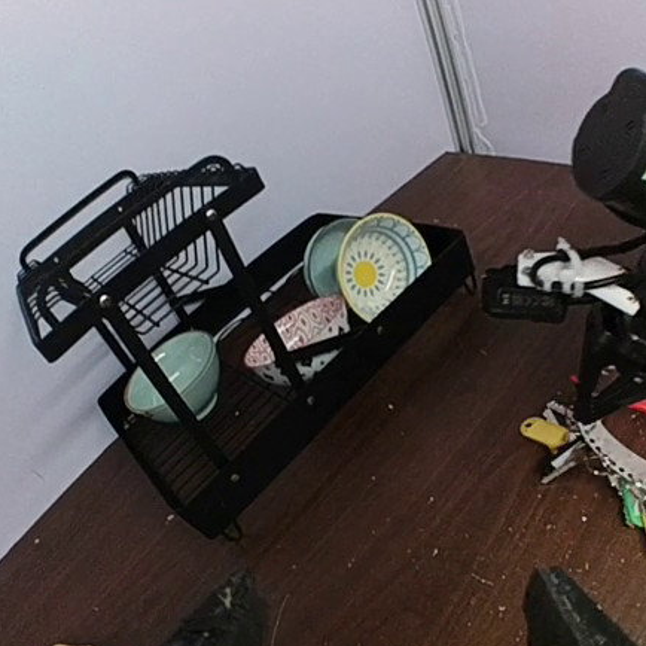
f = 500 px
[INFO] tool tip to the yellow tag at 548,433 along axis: 269 mm
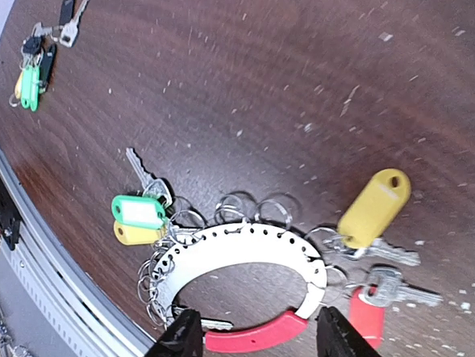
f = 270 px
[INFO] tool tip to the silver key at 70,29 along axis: 172 mm
